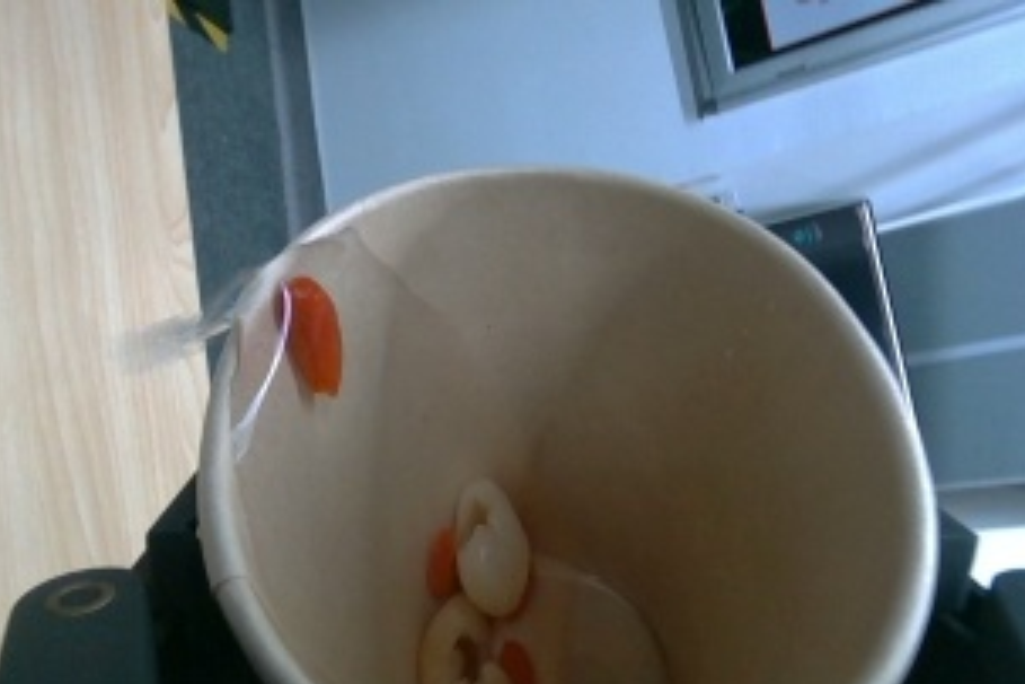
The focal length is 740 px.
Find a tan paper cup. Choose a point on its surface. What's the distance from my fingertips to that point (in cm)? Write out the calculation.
Where the fingertips would meet: at (519, 449), depth ≈ 11.2 cm
Tan paper cup: at (566, 489), depth ≈ 14.4 cm
Ahead = object depth - fingertip depth = 14.4 - 11.2 = 3.2 cm
Right of the fingertips ≈ 1.2 cm
Down from the fingertips ≈ 1.0 cm
Straight-line distance = √(ahead² + right² + down²) = √(3.2² + 1.2² + 1.0²) = 3.6 cm
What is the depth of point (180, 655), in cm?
7.5
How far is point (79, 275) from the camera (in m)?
0.422
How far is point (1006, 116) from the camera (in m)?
1.330
